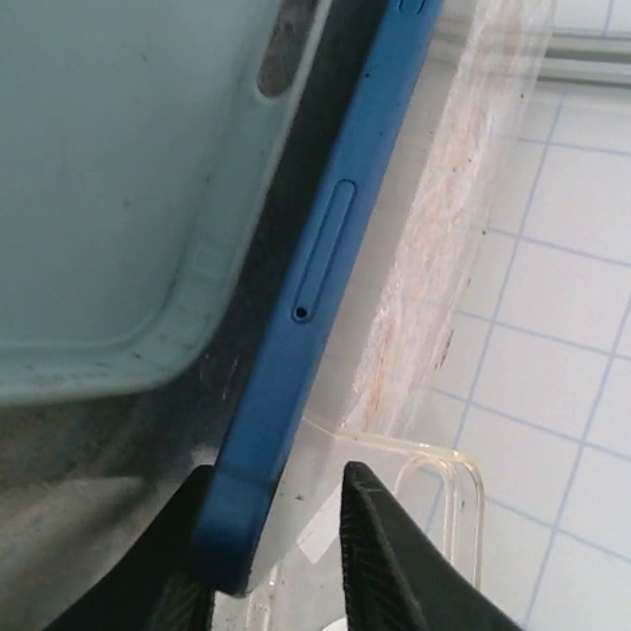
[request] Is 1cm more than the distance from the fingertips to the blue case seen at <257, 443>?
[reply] No.
